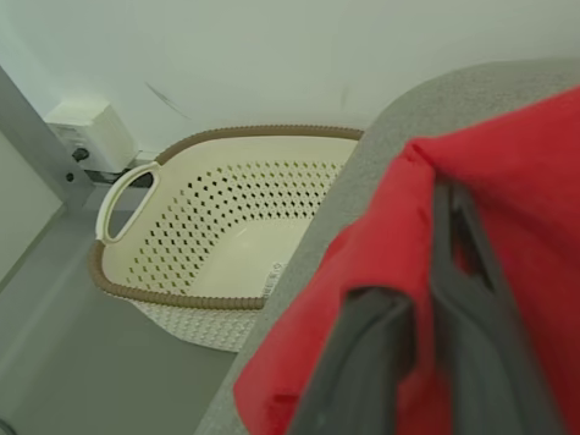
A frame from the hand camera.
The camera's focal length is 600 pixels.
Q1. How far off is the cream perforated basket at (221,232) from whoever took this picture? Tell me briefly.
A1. 68.7cm, roughly.

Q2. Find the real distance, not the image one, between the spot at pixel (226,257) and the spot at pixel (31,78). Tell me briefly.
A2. roughly 27.9cm

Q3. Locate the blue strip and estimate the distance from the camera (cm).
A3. I don't see a blue strip.

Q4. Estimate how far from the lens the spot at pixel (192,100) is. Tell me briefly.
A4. It's about 60.3cm away.

